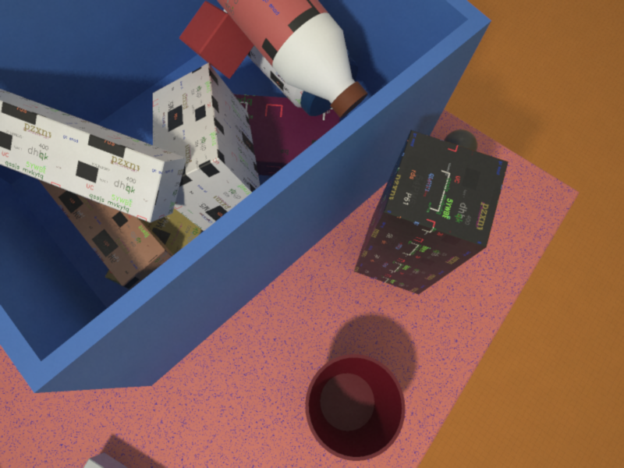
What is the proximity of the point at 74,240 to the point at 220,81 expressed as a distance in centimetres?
24.6

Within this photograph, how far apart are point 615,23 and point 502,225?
1655 millimetres

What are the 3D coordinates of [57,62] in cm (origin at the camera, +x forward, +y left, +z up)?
(45.8, 25.2, 17.0)

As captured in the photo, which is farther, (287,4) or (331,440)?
(331,440)

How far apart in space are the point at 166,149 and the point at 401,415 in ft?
1.007

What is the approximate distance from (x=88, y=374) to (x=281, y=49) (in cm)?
27.5

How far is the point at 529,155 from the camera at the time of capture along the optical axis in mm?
1532

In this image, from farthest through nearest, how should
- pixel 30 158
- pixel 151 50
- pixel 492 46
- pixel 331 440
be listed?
pixel 492 46 > pixel 151 50 > pixel 331 440 > pixel 30 158

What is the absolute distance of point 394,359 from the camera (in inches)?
19.31

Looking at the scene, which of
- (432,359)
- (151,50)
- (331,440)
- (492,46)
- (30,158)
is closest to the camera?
(30,158)

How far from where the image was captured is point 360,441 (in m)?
0.430

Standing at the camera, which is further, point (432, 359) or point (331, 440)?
point (432, 359)

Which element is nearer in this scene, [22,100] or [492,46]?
[22,100]

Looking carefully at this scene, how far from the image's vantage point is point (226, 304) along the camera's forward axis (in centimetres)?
44.0

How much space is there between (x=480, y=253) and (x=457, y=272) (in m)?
0.037

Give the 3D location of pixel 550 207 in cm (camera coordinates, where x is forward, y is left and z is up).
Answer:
(54.6, -28.1, 3.1)

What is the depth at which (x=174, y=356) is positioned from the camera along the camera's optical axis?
450 millimetres

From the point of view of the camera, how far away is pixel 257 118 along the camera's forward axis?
0.525 metres

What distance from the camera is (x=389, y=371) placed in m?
0.413

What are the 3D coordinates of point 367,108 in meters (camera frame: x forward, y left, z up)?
(0.327, -0.039, 0.089)

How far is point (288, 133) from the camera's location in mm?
521

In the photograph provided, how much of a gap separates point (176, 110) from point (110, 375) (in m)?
0.231

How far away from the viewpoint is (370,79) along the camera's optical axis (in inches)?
20.26
